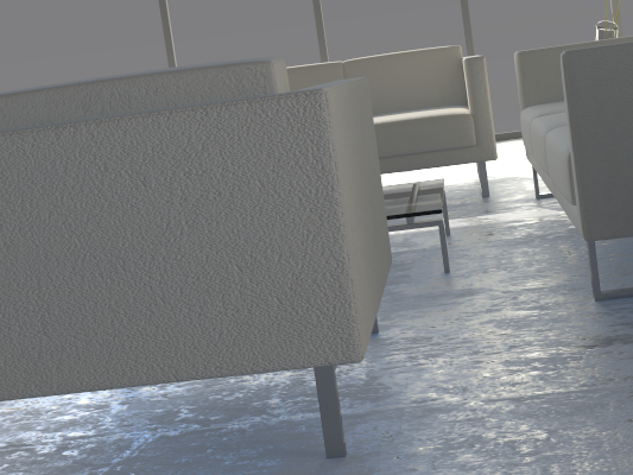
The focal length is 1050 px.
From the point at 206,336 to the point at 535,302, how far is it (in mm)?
1090

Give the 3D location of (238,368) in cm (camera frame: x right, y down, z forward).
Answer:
(-12, 21, 171)

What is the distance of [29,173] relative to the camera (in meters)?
1.70

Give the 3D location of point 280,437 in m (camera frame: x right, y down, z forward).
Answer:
(-0.06, 0.35, 1.87)

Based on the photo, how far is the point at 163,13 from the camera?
700 cm

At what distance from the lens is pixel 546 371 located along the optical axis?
6.59 ft

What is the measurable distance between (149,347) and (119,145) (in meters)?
0.33

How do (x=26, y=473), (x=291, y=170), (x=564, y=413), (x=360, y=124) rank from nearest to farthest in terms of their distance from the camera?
(x=291, y=170), (x=564, y=413), (x=26, y=473), (x=360, y=124)

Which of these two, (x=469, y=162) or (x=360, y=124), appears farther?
(x=469, y=162)

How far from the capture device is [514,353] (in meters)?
2.15

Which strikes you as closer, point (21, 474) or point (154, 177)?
point (154, 177)

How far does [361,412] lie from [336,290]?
0.36 metres

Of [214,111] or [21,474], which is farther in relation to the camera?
[21,474]

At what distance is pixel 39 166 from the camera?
1695 millimetres

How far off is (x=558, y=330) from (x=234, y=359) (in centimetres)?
86

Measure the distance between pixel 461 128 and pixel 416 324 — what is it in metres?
2.01

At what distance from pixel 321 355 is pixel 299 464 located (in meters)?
0.19

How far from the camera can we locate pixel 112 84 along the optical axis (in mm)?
1723

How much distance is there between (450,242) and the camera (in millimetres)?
3484

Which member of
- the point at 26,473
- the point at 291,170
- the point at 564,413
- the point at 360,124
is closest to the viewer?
the point at 291,170

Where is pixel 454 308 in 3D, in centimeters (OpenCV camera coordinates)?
(34, 17, 260)

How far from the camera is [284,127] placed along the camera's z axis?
1633mm

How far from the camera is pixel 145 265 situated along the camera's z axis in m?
1.70
